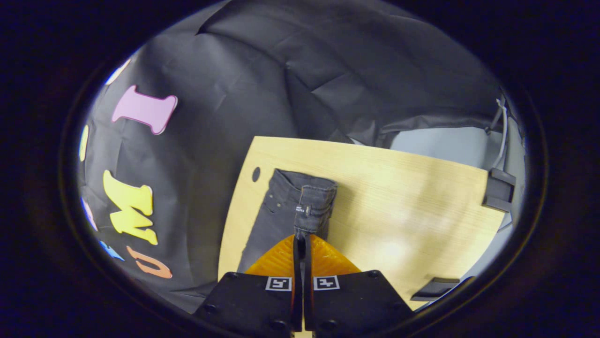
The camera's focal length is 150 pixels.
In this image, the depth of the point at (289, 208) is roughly 13 in.
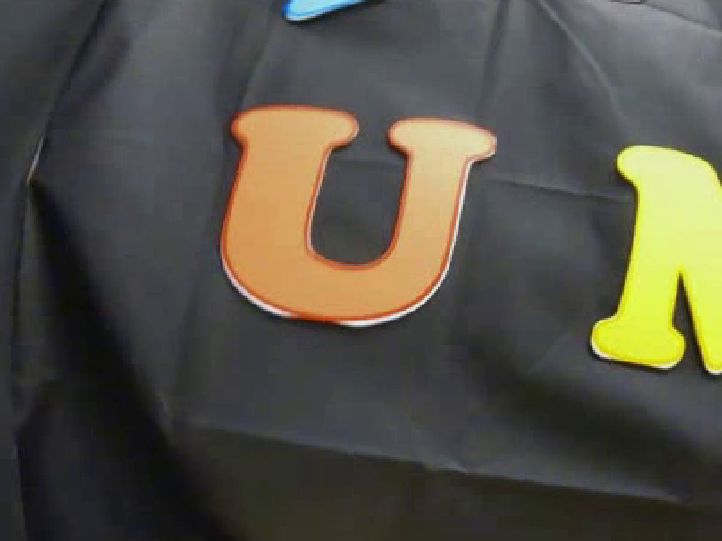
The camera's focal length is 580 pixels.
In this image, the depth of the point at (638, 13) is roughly 25 in.
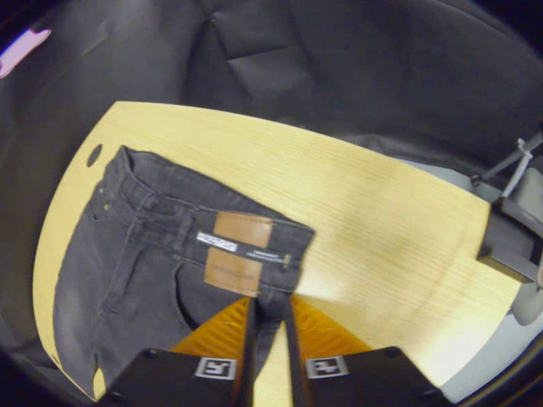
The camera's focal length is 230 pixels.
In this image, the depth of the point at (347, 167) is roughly 7 in.
